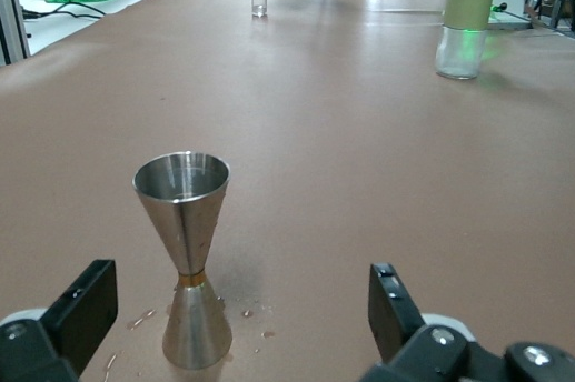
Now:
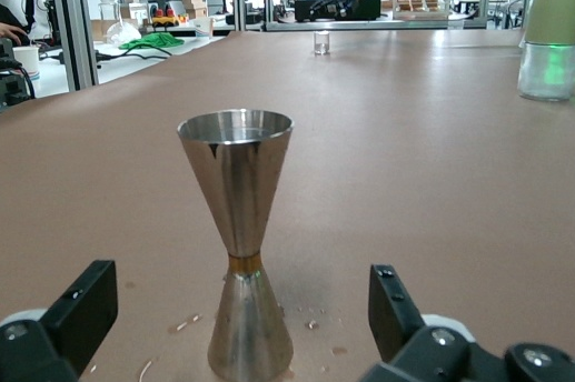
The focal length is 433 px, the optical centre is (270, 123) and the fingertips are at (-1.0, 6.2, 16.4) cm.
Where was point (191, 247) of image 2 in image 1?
[141, 243]
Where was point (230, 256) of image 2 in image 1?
[180, 273]
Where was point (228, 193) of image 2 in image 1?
[178, 233]
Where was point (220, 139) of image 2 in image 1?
[170, 184]
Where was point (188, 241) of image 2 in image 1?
[138, 237]
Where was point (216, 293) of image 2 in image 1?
[167, 292]
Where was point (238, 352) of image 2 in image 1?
[188, 346]
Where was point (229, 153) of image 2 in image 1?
[180, 207]
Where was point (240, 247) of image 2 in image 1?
[188, 268]
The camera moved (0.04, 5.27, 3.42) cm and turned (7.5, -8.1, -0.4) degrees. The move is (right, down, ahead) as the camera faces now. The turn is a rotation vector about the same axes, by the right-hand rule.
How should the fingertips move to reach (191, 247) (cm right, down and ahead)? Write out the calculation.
Match in image 1: (141, 243)
Lens distortion: small
Without the rotation = (141, 243) rotated by (-7.5, 8.1, 0.4) degrees = (200, 301)
Shift in y = 301 - 247 = 54 px
Pixels from centre = 301 - 123 = 178 px
Depth = (focal length × move down - pixels from centre × move ahead) / shift = (433 × 5.27 - 178 × 3.42) / 54 = (2281.91 - 608.76) / 54 = 1673.15 / 54 = 31.0 cm
Right of the camera = (x - centre x) × depth / focal length = (191 - 270) × 31.0 / 433 = -5.7 cm
Down from the camera = (y - centre y) × depth / focal length = (247 - 123) × 31.0 / 433 = 8.9 cm
Offset = (right, down, depth) - fingertips = (-5.7, 8.9, 31.0) - (-1.0, 6.2, 16.4) = (-4.7, 2.7, 14.6) cm
Between the fingers? no
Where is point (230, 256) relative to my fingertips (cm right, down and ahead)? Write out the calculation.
Match in image 1: (180, 273)
Lens distortion: small
Without the rotation = (180, 273) rotated by (-7.5, 8.1, 0.4) degrees = (238, 336)
Shift in y = 336 - 256 = 80 px
Pixels from centre = 336 - 123 = 213 px
Depth = (focal length × move down - pixels from centre × move ahead) / shift = (433 × 5.27 - 213 × 3.42) / 80 = (2281.91 - 728.46) / 80 = 1553.45 / 80 = 19.4 cm
Right of the camera = (x - centre x) × depth / focal length = (230 - 270) × 19.4 / 433 = -1.8 cm
Down from the camera = (y - centre y) × depth / focal length = (256 - 123) × 19.4 / 433 = 6.0 cm
Offset = (right, down, depth) - fingertips = (-1.8, 6.0, 19.4) - (-1.0, 6.2, 16.4) = (-0.8, -0.2, 3.0) cm
Between the fingers? no
